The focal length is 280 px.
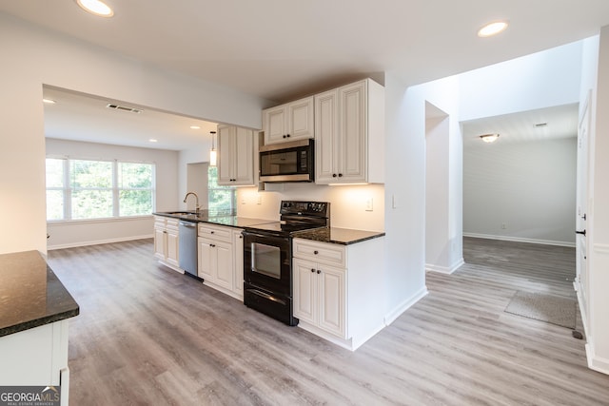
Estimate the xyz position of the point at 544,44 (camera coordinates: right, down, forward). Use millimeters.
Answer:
(1853, -1226, 2131)

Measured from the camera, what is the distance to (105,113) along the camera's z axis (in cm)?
411

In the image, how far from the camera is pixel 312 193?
10.8ft

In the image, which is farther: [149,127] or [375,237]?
[149,127]

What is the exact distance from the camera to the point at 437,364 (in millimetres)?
2094

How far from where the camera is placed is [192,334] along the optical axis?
8.38 ft

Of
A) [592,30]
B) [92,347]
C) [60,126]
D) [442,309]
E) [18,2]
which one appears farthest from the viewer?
[60,126]

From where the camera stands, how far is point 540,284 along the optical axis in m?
3.84

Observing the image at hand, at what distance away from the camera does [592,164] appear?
2098 mm

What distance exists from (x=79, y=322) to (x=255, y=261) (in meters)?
1.82

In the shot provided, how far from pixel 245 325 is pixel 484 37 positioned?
3157mm

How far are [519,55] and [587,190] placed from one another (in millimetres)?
1291

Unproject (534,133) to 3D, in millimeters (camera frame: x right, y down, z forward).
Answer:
(4678, -1414, 5625)

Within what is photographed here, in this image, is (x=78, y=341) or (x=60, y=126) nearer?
(x=78, y=341)

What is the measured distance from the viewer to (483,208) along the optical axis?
24.4 feet

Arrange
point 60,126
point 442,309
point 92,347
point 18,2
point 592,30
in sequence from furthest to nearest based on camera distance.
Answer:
point 60,126 → point 442,309 → point 92,347 → point 592,30 → point 18,2

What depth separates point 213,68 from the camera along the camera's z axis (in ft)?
8.48

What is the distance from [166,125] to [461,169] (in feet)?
17.0

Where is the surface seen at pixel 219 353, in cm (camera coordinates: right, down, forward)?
(-69, 123, 225)

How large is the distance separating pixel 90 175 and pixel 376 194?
7127mm

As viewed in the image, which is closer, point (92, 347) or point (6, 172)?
point (6, 172)

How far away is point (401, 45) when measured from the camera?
2176mm

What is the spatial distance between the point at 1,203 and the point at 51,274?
816 mm
